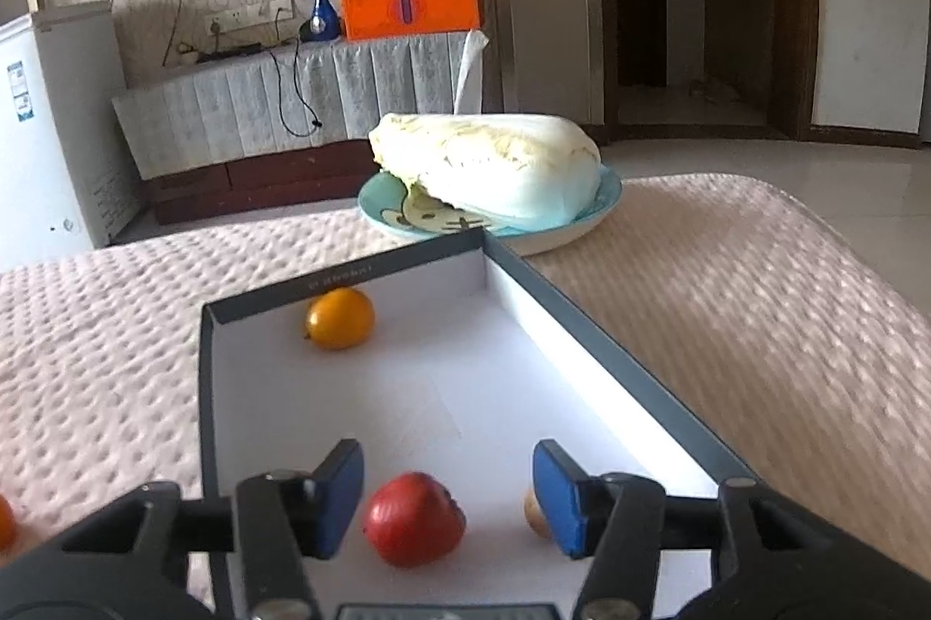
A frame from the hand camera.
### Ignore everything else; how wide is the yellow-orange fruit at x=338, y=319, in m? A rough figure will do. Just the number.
0.04

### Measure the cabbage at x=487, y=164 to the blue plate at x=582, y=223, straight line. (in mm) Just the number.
78

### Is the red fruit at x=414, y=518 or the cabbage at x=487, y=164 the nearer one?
red fruit

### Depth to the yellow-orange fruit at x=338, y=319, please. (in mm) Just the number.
297

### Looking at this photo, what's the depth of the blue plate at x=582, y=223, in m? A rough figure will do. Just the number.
0.37

